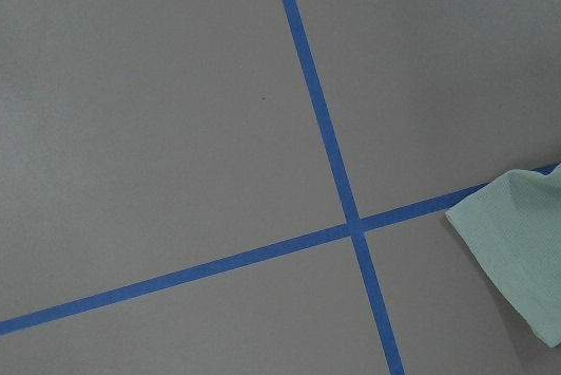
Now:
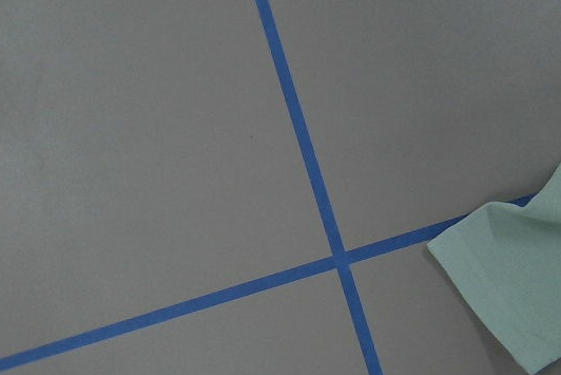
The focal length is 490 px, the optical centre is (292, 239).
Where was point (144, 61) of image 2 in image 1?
[153, 17]
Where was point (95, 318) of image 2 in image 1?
[99, 284]
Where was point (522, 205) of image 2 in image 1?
[546, 173]
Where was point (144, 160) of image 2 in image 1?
[152, 120]
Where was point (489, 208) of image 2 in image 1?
[511, 176]
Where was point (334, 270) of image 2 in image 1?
[348, 238]
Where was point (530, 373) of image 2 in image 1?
[550, 346]
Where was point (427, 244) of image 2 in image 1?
[445, 212]
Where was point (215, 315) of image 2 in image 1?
[224, 282]
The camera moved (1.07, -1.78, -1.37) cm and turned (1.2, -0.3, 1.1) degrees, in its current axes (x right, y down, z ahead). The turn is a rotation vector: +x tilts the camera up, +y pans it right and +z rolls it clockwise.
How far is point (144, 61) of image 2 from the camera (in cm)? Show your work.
Same point in image 1: (153, 17)
Lens distortion: small
Without the rotation = (153, 17) rotated by (-1.2, 0.3, -1.1) degrees = (153, 32)
Shift in y = 32 - 61 = -29 px
Pixels from centre = 32 - 239 = -207 px
Depth = (focal length * move down - pixels from centre * move ahead) / shift = (490 * (-1.78) - (-207) * (-1.37)) / (-29) = (-872.2 - 283.59) / (-29) = -1155.79 / (-29) = 39.9 cm
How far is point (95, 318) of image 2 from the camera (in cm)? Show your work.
Same point in image 1: (99, 284)
Lens distortion: small
Without the rotation = (99, 284) rotated by (-1.2, 0.3, -1.1) degrees = (103, 298)
Shift in y = 298 - 318 = -20 px
Pixels from centre = 298 - 239 = 59 px
Depth = (focal length * move down - pixels from centre * move ahead) / shift = (490 * (-1.78) - 59 * (-1.37)) / (-20) = (-872.2 - (-80.83)) / (-20) = -791.37 / (-20) = 39.6 cm
